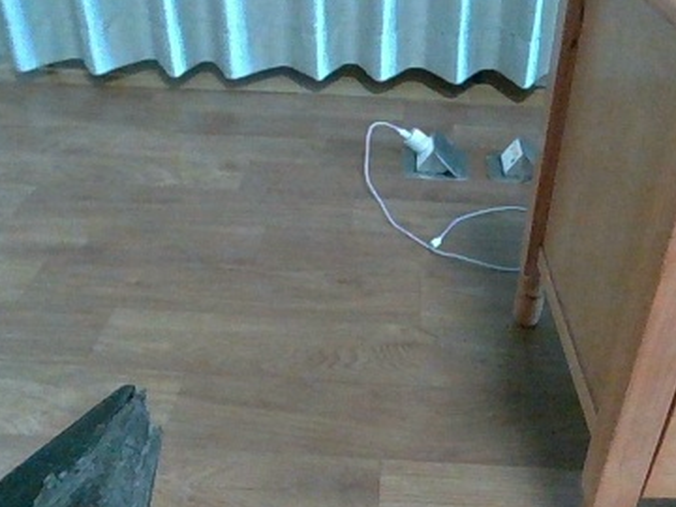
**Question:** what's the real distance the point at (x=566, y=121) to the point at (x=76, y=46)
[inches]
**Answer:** The distance is about 52.1 inches.

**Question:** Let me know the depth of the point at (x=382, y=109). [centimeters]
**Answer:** About 168.2 centimeters.

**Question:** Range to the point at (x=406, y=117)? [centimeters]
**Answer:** 164.0 centimeters.

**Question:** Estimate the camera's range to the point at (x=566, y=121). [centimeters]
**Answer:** It's roughly 79.9 centimeters from the lens.

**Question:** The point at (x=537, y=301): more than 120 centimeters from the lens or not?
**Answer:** no

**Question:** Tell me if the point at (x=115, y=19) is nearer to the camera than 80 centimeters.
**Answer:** no

